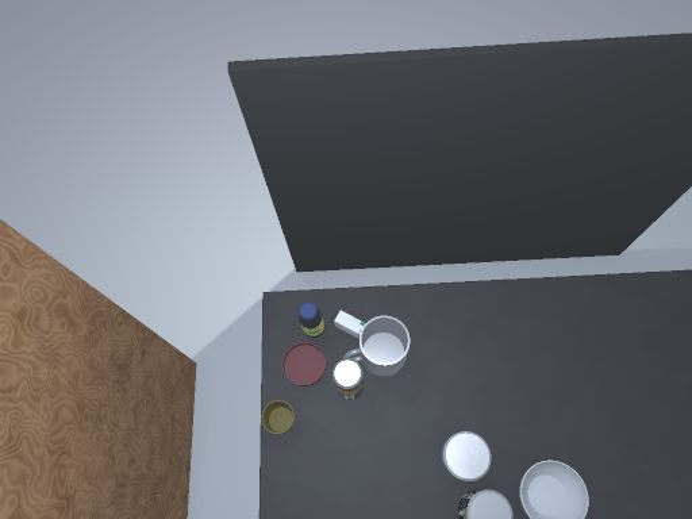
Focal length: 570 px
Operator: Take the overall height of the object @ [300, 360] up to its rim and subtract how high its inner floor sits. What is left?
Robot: 1.4 centimeters.
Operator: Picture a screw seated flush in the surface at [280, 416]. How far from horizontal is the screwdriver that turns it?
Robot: 89 degrees.
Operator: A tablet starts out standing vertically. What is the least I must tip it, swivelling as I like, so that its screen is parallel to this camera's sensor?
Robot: 68 degrees.
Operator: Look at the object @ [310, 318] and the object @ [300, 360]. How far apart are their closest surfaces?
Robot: 1.5 centimeters.
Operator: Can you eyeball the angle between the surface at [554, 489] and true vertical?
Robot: 89 degrees.
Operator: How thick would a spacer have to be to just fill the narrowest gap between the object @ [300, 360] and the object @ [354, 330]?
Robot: 5.7 centimeters.
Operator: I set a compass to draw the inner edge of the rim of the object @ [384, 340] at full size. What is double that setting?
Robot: 8.4 centimeters.
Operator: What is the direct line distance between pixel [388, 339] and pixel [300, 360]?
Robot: 17.9 centimeters.
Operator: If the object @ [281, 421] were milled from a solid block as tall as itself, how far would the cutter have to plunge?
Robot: 4.2 centimeters.
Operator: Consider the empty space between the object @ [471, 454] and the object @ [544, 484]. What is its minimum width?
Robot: 5.7 centimeters.
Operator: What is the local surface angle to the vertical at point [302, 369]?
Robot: 90 degrees.
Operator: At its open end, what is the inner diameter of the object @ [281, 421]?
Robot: 5.7 centimeters.
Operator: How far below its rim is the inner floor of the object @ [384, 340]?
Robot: 10.3 centimeters.
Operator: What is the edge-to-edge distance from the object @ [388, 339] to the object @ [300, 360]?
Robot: 4.4 centimeters.
